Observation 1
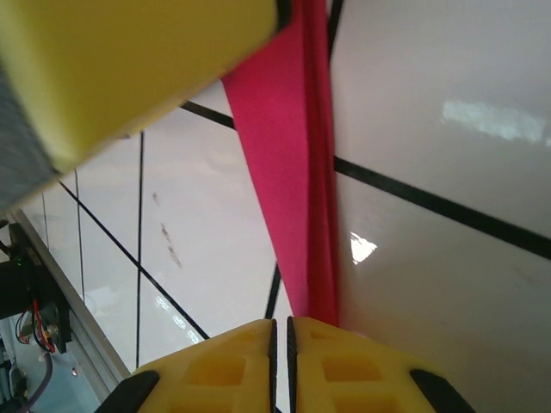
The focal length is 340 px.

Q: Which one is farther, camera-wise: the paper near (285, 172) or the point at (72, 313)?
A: point at (72, 313)
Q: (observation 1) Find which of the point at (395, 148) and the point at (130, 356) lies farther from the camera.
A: point at (130, 356)
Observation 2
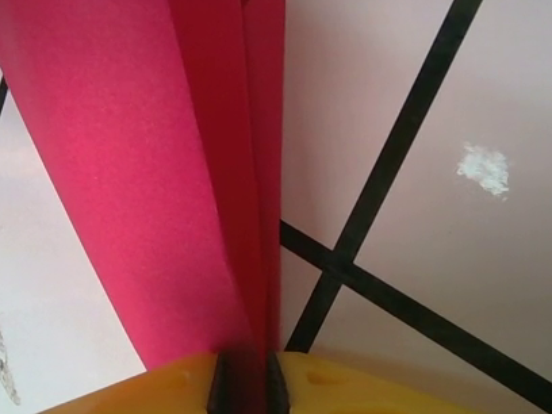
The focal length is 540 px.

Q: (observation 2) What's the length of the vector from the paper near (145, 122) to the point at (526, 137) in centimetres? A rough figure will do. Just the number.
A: 6
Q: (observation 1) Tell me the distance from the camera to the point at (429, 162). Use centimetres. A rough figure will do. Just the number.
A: 8
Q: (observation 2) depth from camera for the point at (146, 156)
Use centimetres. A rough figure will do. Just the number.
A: 8
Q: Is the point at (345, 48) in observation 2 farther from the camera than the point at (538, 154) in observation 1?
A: Yes
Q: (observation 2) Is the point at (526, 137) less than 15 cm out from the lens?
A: Yes
